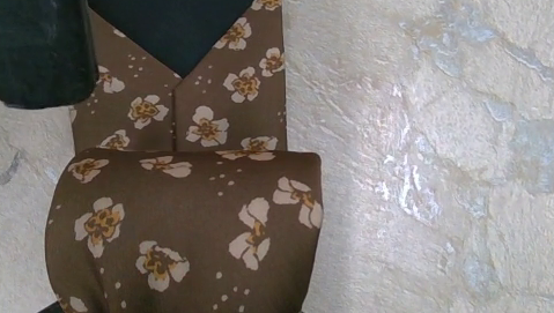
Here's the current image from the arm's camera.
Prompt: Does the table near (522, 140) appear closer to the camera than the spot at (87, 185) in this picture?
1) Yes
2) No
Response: 2

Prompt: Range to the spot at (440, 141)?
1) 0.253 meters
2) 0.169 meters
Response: 2

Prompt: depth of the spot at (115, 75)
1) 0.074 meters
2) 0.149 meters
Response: 2

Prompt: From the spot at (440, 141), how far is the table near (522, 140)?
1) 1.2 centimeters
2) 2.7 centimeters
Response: 2

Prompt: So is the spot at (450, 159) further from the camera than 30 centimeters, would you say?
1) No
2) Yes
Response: 1

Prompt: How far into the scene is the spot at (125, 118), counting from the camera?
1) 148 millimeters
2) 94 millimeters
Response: 1

